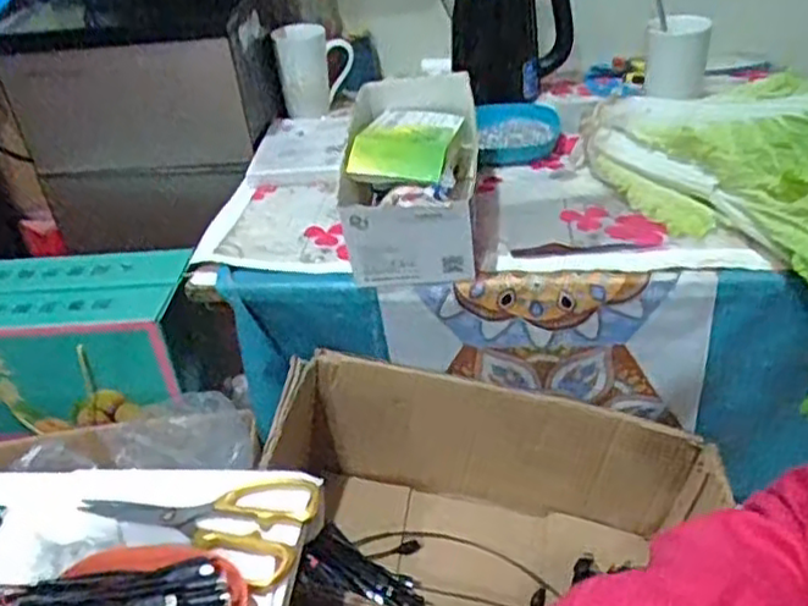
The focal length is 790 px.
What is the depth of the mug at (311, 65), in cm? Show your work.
Endpoints: (310, 23), (310, 118)
Real size ≈ 13.5 cm
Apparent size = 118 − 23 = 95 px
Distance from the camera = focal length × real size / apparent size = 790 × 13.5 / 95 = 112.3 cm
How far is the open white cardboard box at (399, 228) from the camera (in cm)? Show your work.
Endpoints: (409, 76), (409, 284)
Real size ≈ 21.8 cm
Apparent size = 284 − 76 = 208 px
Distance from the camera = focal length × real size / apparent size = 790 × 21.8 / 208 = 82.8 cm
